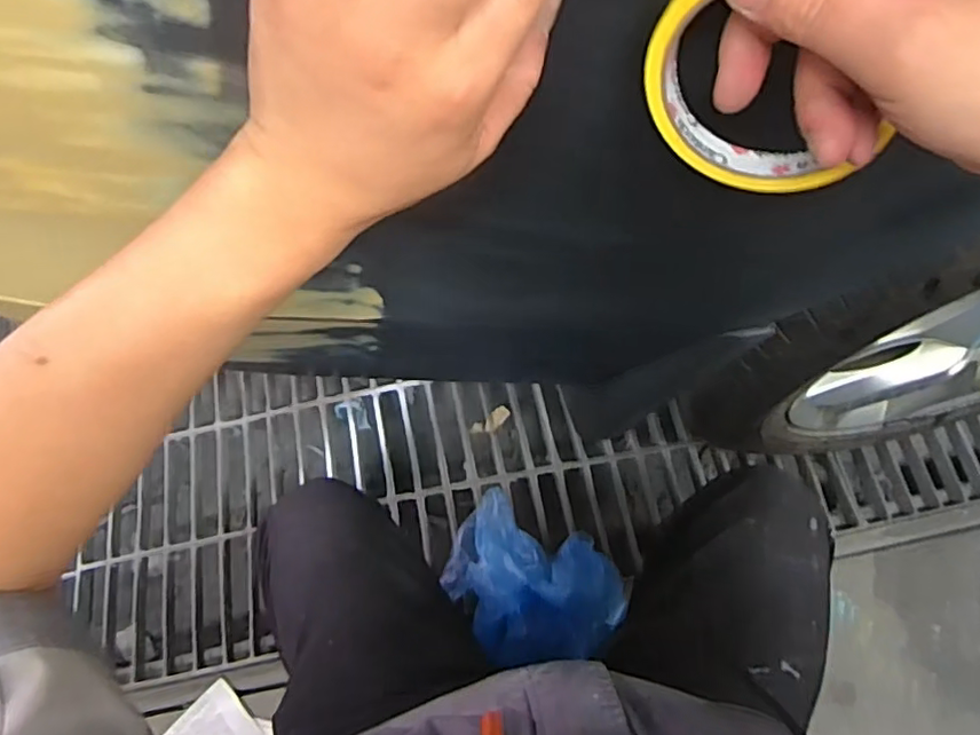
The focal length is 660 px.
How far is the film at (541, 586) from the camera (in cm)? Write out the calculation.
Endpoints: (456, 532), (620, 623)
True span ≈ 24.4 cm
Apparent span = sqrt((620 - 456)^2 + (623 - 532)^2) = 188 px
Depth = focal length * true span / apparent span = 660 * 24.4 / 188 = 85.7 cm
